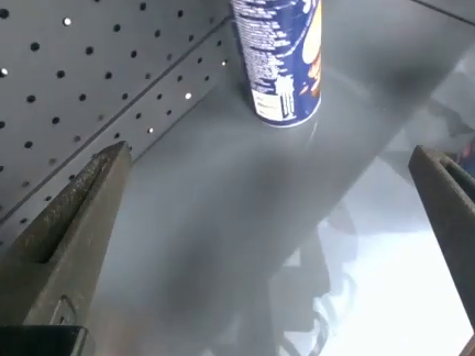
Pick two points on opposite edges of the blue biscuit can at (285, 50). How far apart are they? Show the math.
Physical span ~ 5.6 cm
Opposite edges: (242, 50), (320, 50)
Span in pixels = 320 - 242 = 78 px
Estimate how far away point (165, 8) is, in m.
0.267
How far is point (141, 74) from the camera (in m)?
0.283
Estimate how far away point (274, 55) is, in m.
0.240
